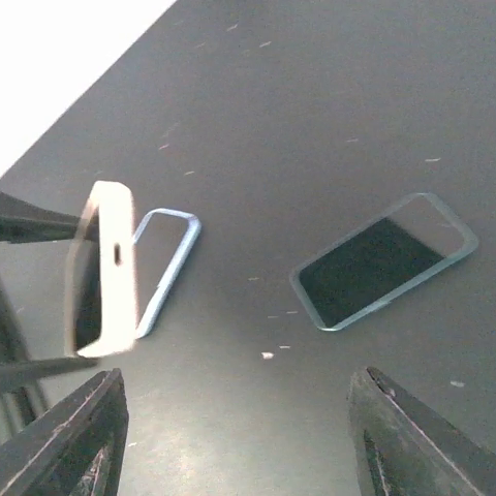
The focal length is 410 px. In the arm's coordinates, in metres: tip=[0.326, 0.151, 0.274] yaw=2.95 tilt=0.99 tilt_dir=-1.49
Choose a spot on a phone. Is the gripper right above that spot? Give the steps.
Phone: at (106, 269)
Where the gripper would land: (370, 440)
Gap right in the picture ≈ -0.071 m
Gap up in the picture ≈ 0.057 m
Picture right, in the arm's axes = (cos(yaw), sin(yaw)) = (cos(2.95), sin(2.95)) = (-0.982, 0.190)
Picture up, in the arm's axes = (-sin(yaw), cos(yaw)) = (-0.190, -0.982)
Move = gap right × picture right + gap up × picture up = -0.071 × (-0.982, 0.190) + 0.057 × (-0.190, -0.982) = (0.059, -0.069) m
Goal = tip + move = (0.326, 0.151) + (0.059, -0.069) = (0.385, 0.082) m
Distance to move = √(0.059² + (-0.069)²) = 0.091 m
Lined up (within 0.02 m)? 0.091 ≥ 0.02, so no
